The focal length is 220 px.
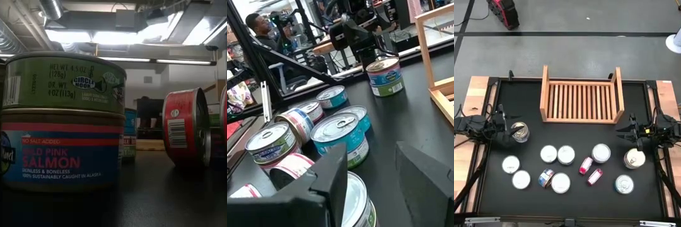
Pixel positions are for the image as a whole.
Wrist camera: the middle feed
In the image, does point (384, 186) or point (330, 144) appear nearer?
point (384, 186)

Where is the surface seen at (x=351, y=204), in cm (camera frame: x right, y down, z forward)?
(1.0, 8.3, 19.7)

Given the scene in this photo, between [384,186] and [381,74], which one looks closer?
[384,186]

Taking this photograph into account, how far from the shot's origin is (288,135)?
39.8 centimetres

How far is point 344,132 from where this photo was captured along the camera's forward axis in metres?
0.34

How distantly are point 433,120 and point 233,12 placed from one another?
2.175 ft

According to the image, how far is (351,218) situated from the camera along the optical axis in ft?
0.60

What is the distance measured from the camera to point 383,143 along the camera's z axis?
0.39 m

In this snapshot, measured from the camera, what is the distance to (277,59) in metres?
0.76

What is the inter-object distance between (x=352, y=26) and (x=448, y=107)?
0.967 feet

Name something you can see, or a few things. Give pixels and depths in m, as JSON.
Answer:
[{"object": "tin", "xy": [357, 201], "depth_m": 0.196}]

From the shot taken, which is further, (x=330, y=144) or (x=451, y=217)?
(x=330, y=144)

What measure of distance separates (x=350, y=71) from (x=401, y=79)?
32.8 centimetres

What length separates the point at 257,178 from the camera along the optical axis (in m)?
0.44

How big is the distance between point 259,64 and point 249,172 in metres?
0.41

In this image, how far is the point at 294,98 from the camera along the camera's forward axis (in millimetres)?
812

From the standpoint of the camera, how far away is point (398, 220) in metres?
0.25

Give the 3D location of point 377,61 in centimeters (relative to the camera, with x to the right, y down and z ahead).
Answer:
(10.0, -13.9, 57.7)
